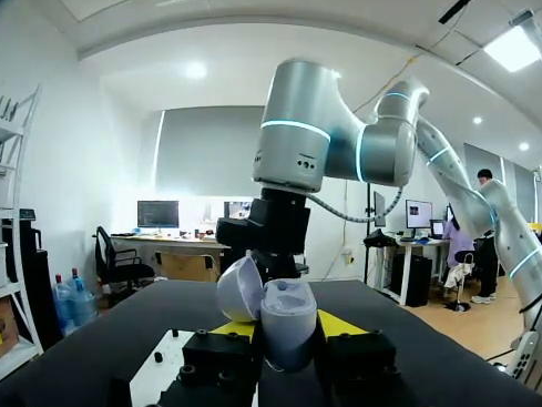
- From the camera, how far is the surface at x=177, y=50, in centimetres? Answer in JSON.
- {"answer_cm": 171.1}
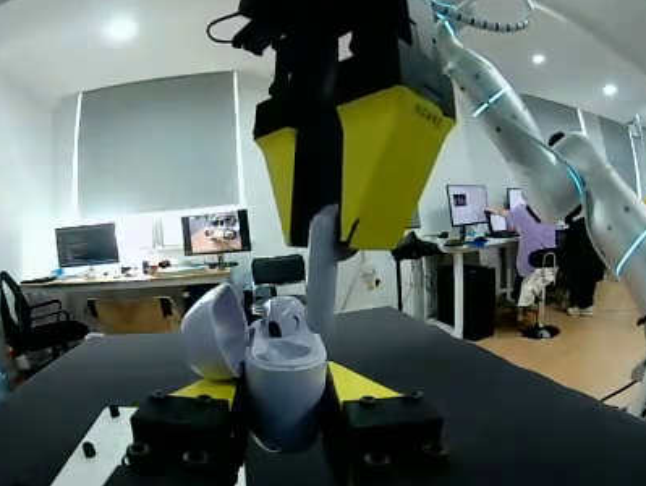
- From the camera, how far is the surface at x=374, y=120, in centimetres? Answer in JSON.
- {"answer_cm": 7.2}
